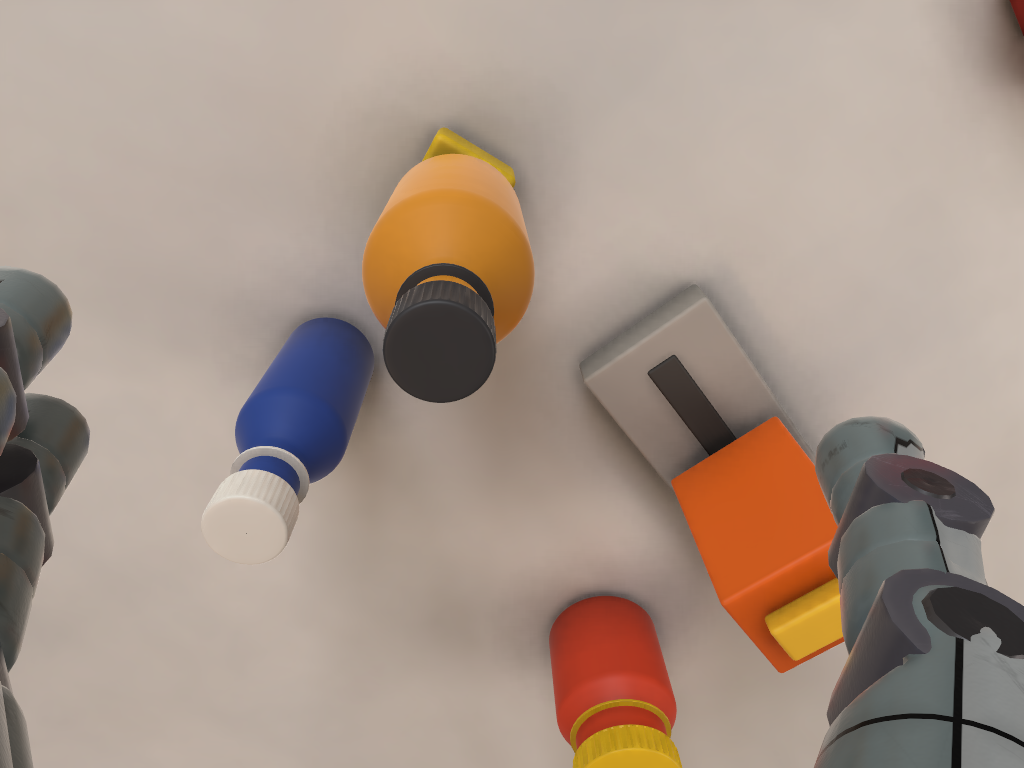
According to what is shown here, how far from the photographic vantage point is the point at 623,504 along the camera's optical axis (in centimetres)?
40.1

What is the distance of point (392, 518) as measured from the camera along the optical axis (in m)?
0.401

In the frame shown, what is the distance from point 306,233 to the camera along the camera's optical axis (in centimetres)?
32.9

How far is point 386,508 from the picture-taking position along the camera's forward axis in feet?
1.304

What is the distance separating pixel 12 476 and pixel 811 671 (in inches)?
19.01

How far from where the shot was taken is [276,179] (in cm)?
31.8

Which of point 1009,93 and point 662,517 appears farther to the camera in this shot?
point 662,517

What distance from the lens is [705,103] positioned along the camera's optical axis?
12.17 inches

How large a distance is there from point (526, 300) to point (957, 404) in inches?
11.04

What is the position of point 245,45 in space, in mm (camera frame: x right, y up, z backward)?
(-111, 140, -294)

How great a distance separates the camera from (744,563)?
282mm

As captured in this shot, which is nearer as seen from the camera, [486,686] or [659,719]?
[659,719]

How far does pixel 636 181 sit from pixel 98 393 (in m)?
0.287

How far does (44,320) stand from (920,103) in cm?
34.3

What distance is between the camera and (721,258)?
34.0 centimetres

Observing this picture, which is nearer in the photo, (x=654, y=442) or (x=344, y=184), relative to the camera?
(x=344, y=184)

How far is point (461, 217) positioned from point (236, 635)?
340mm

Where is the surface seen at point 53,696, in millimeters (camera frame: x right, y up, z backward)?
(-293, -200, -453)

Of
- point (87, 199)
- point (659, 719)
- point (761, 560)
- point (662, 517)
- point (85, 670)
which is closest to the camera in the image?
point (761, 560)

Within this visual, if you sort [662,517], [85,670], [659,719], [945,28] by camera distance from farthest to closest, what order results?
1. [85,670]
2. [662,517]
3. [659,719]
4. [945,28]

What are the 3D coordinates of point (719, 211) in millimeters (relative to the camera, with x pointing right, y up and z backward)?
(97, 80, -330)

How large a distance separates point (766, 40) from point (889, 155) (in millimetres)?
79

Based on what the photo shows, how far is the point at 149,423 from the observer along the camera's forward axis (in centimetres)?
37.0
